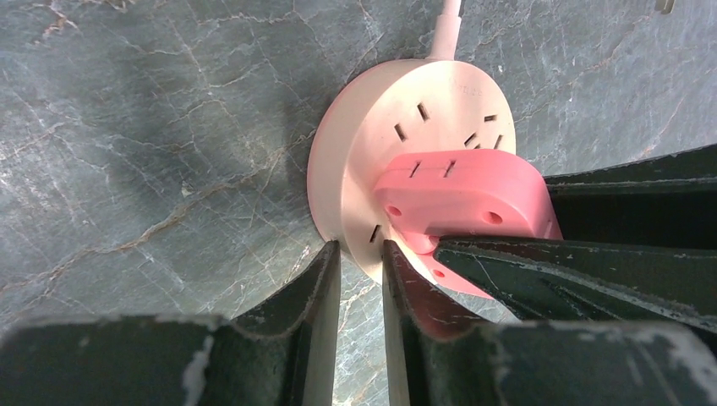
My fingers vs the pink plug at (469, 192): how far apart, left to right?
A) right 1.2 in B) left 1.2 in
Answer: A
